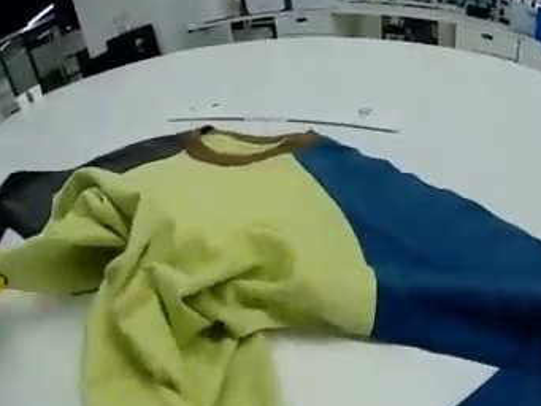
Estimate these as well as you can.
(1) Identify the one closer to the camera: the point at column 54, row 162 or the point at column 175, row 346.
Solution: The point at column 175, row 346
(2) How big is the depth gap between the point at column 262, row 48 and the point at column 437, row 330?
Solution: Approximately 66.7cm
(3) 200cm — is the point at column 115, row 84 closer than that to the camera? (yes/no)
Solution: Yes
(4) Depth to the point at column 440, row 151, please.
Solution: Approximately 28.1cm
(5) What's the depth to the point at column 438, row 118?
Solution: Approximately 34.2cm
(6) Please estimate how far the point at column 440, row 151 lies from the point at column 437, row 330.
Solution: Approximately 19.7cm
